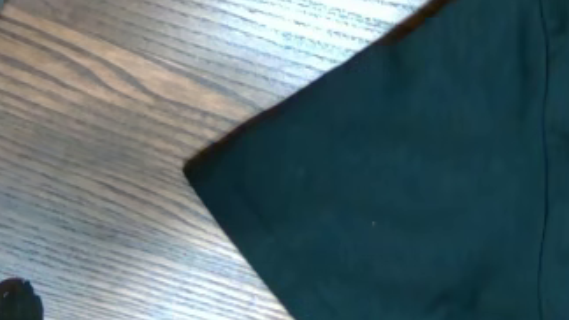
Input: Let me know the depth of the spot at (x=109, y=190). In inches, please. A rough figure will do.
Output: 10 in
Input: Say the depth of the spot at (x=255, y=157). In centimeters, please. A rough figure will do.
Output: 25 cm
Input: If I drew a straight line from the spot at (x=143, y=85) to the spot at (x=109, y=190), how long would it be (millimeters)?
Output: 47 mm
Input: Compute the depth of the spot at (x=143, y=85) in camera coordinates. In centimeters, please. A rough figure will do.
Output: 24 cm
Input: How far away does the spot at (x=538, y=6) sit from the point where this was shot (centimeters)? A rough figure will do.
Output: 26 cm
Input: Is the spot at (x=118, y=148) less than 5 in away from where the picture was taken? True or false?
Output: False
